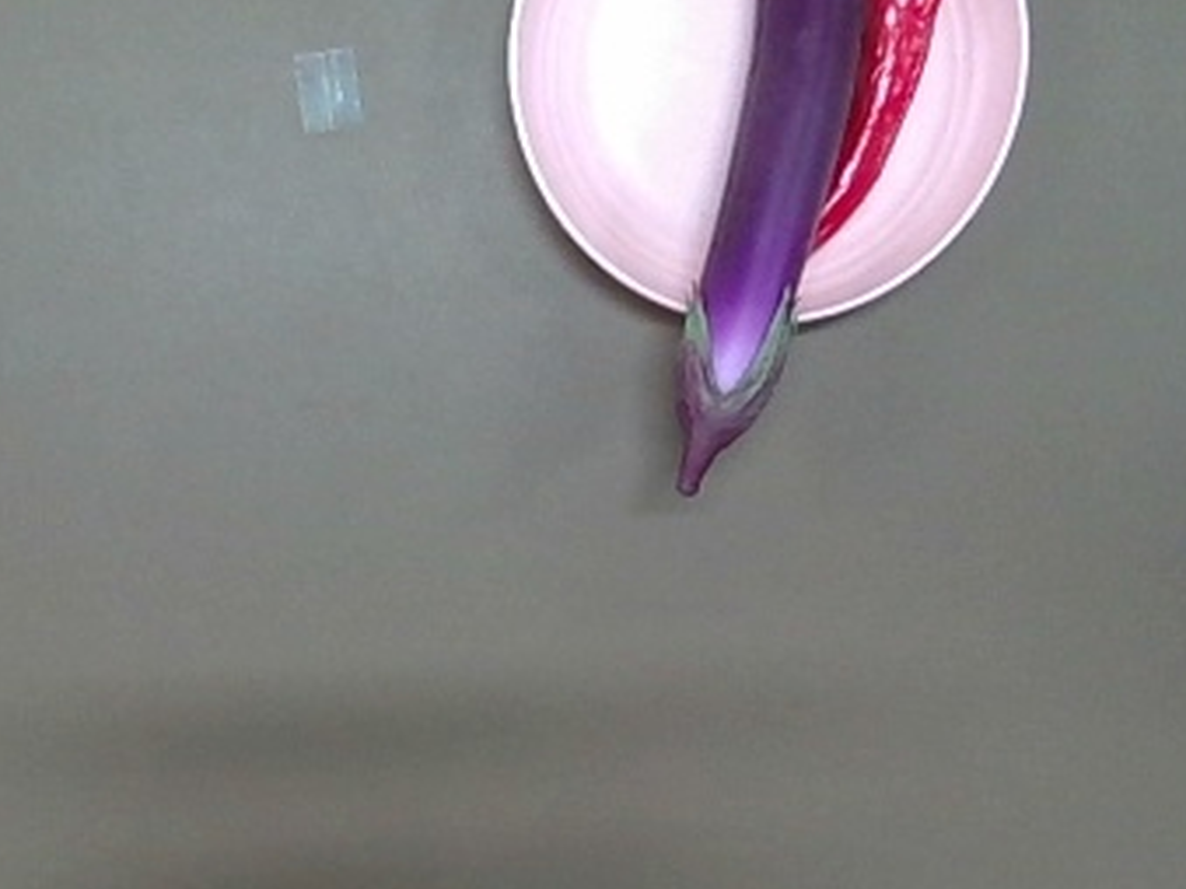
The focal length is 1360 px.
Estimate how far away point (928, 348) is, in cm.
55.1
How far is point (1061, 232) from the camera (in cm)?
54.3
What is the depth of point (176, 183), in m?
0.543
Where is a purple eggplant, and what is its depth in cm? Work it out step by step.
Location: (806, 36)
Edge pixels: (733, 157), (829, 174)
Span in the image = sqrt((829 - 733)^2 + (174 - 157)^2) = 97 px
Physical span ≈ 3.5 cm
Distance = focal length * physical span / span in the image = 1360 * 3.5 / 97 = 49.1 cm
